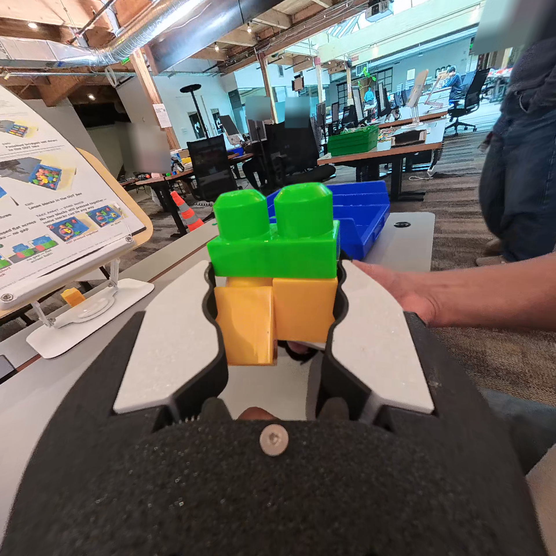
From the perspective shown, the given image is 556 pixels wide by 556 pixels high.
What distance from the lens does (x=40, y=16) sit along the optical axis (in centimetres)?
355.2

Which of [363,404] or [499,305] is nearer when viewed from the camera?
[363,404]

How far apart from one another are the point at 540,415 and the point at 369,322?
1.409ft

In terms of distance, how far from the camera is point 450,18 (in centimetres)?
463.6

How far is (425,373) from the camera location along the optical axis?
0.067 m

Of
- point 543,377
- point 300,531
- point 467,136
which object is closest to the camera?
point 300,531

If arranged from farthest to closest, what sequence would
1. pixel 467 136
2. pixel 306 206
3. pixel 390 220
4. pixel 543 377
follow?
1. pixel 467 136
2. pixel 543 377
3. pixel 390 220
4. pixel 306 206

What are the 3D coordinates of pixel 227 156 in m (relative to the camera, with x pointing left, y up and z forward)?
(0.620, 1.481, 2.844)

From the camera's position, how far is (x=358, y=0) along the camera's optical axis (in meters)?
4.915

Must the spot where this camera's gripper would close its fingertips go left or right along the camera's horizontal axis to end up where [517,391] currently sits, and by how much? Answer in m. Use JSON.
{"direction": "right", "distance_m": 0.879}

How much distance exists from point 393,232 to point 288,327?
19.48 inches

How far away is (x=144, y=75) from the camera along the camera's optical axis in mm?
4514

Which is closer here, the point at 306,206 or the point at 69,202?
the point at 306,206

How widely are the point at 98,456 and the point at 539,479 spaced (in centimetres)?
35.6

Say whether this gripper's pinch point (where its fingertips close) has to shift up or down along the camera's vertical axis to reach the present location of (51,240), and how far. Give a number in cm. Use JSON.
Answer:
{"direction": "up", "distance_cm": 5.5}

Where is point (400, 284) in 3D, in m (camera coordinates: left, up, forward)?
(-0.129, -0.007, 0.246)

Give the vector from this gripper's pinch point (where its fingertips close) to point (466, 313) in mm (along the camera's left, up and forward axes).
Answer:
(-193, -46, 94)

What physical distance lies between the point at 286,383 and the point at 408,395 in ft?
0.775

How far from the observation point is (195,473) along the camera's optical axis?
0.044 metres

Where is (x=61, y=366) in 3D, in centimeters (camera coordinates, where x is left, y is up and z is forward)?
(36.5, -14.8, 39.3)

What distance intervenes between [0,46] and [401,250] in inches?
240.14

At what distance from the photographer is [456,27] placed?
15.348 ft

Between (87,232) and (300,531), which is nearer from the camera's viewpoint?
(300,531)

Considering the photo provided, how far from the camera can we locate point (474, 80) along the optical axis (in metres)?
4.068

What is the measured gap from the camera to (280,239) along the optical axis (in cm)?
10.9

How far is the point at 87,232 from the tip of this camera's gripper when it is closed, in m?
0.466

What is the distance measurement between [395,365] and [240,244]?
78 millimetres
